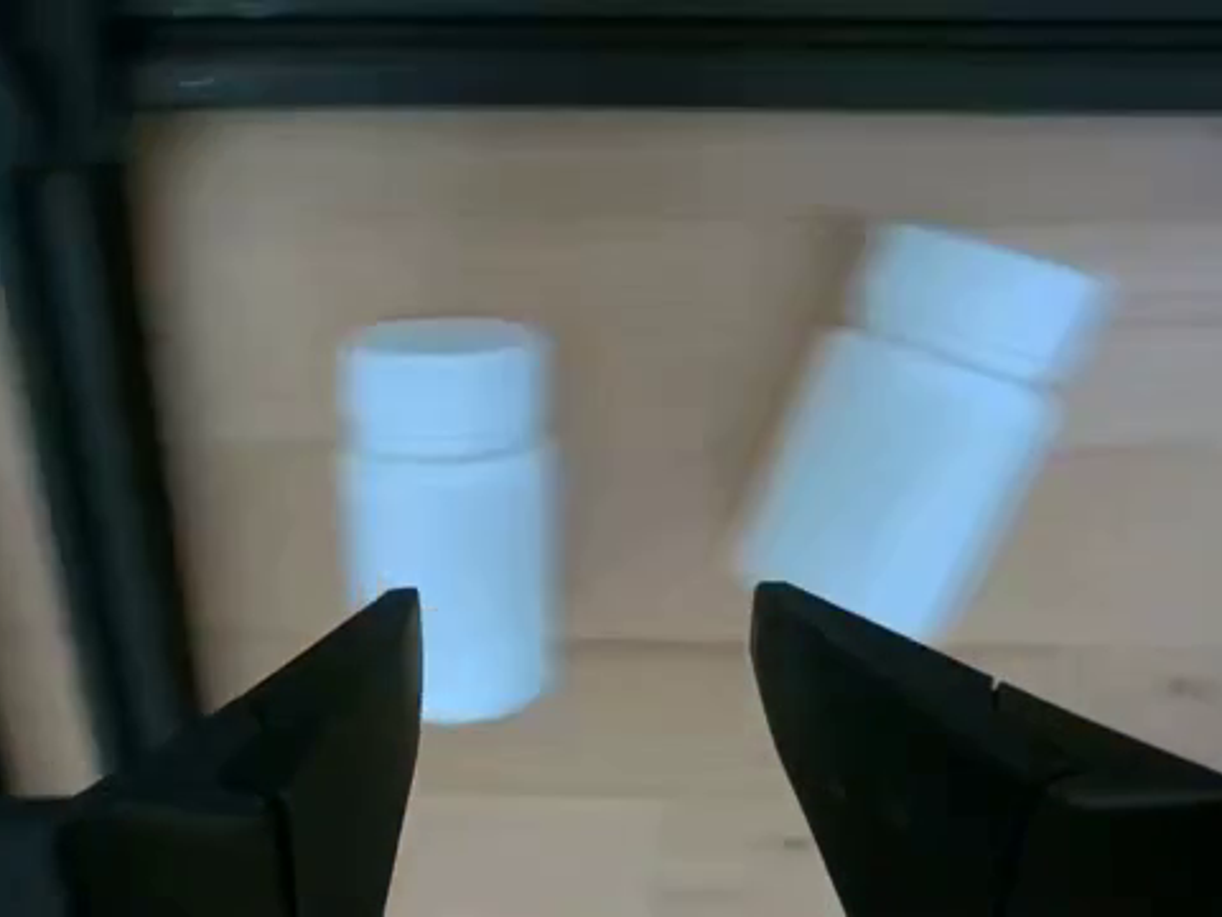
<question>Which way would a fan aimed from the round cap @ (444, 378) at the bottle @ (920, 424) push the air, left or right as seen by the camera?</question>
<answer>right</answer>
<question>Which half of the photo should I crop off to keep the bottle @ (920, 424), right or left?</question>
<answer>left</answer>
